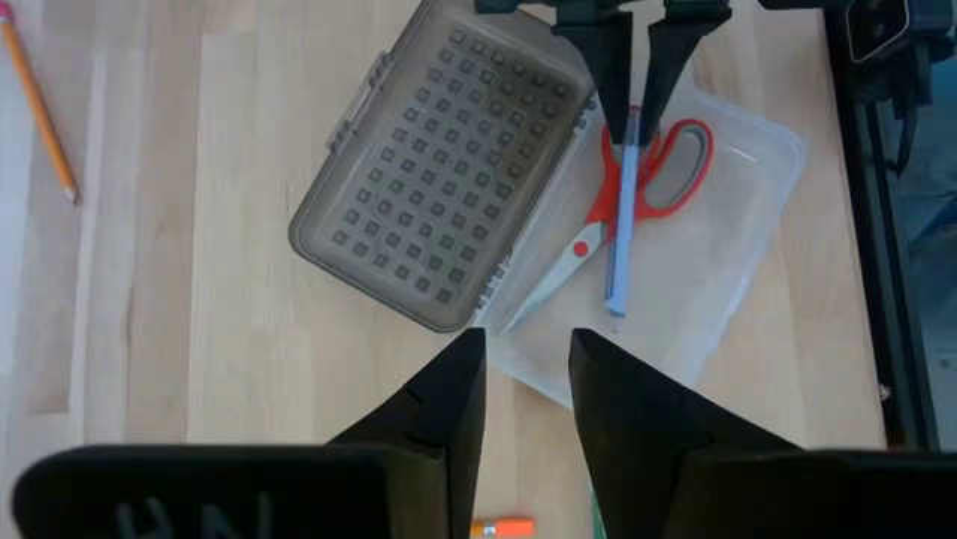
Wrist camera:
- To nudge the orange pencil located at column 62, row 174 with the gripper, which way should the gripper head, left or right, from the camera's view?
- Left.
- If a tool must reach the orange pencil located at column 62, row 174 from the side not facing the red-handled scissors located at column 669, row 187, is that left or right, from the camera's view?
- Left.
